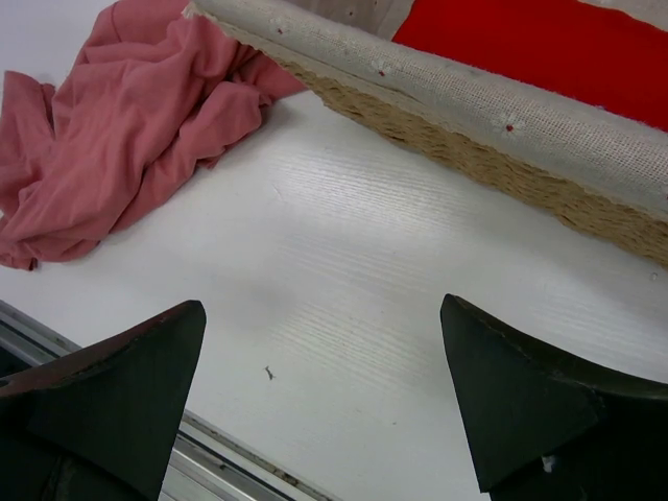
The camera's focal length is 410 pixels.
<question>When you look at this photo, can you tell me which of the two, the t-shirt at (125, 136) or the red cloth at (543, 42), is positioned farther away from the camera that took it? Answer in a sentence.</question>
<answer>In terms of distance to the camera, between the t-shirt at (125, 136) and the red cloth at (543, 42) the larger belongs to the t-shirt.</answer>
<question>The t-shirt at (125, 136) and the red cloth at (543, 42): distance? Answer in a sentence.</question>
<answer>distance from the t-shirt at (125, 136) to the red cloth at (543, 42) is roughly 34.2cm</answer>
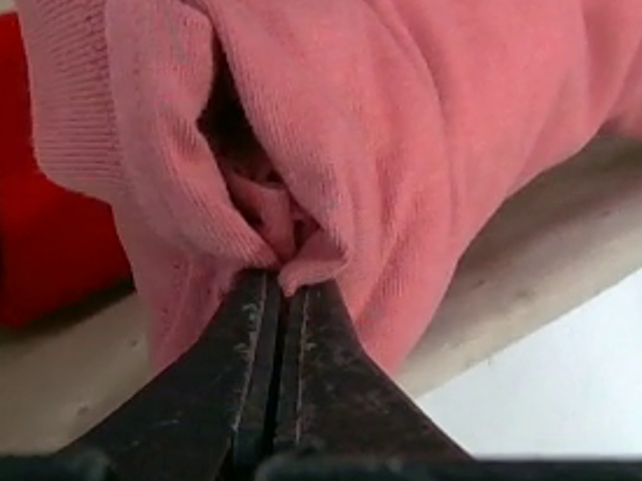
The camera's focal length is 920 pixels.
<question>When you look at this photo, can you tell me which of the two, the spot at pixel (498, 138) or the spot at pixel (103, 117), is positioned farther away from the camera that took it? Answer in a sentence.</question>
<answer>In terms of distance to the camera, between the spot at pixel (498, 138) and the spot at pixel (103, 117) the larger belongs to the spot at pixel (498, 138).</answer>
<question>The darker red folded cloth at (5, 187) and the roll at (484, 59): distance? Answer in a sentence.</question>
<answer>distance from the darker red folded cloth at (5, 187) to the roll at (484, 59) is roughly 17.2cm</answer>
